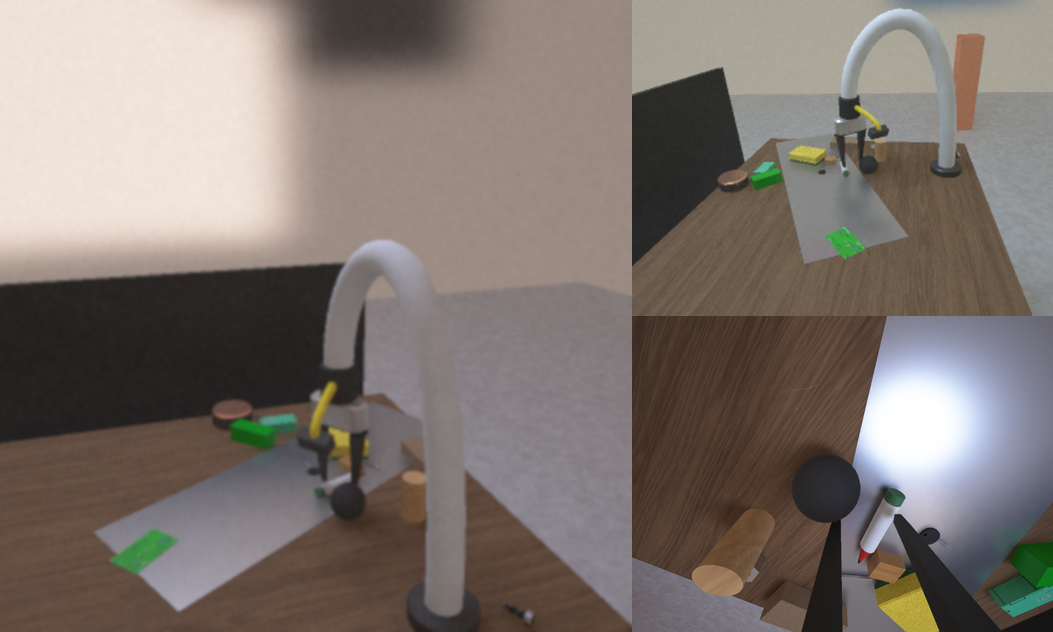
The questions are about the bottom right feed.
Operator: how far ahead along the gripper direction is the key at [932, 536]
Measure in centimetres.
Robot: 2.3 cm or so.
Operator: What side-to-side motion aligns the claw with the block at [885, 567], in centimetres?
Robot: Roughly 2.8 cm to the right for the block at [885, 567].
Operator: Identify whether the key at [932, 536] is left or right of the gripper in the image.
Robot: Right, no doubt.
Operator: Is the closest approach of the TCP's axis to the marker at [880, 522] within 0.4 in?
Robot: no
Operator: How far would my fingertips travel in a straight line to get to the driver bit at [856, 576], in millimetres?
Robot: The gap is 122 mm.
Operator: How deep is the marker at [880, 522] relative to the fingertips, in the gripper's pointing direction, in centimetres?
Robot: 0.8 cm or so.
